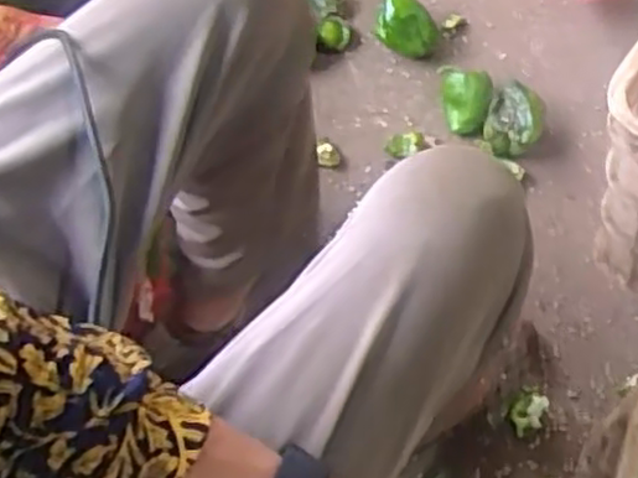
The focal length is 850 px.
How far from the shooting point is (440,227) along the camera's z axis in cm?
44.4

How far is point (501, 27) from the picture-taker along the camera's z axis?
1139mm

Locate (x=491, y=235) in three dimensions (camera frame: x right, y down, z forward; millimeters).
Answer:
(94, -2, 455)

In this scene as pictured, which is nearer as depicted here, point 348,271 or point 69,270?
point 348,271

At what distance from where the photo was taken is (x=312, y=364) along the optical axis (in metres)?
0.444

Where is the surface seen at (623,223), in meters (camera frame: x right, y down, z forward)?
(0.295, -0.014, 0.787)

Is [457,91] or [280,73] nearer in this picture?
[280,73]

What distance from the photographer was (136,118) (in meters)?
0.552

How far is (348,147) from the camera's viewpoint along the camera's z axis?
1.066 metres

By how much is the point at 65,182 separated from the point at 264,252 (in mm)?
348

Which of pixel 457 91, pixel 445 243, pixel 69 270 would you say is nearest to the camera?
pixel 445 243

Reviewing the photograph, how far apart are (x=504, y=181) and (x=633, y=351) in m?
0.523

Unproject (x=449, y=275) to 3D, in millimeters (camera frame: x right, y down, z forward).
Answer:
(69, 19, 447)

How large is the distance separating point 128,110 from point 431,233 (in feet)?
0.709

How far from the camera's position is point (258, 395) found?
444 millimetres

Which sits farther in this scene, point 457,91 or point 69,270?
point 457,91

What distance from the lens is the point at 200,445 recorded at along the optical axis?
0.387 m

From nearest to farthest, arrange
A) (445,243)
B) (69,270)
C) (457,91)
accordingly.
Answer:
(445,243), (69,270), (457,91)

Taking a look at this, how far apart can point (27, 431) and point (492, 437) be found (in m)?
0.633

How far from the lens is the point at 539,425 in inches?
34.69

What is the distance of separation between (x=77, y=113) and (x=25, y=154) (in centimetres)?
3.7

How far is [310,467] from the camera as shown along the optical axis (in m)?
0.417

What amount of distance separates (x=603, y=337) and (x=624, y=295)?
53 mm
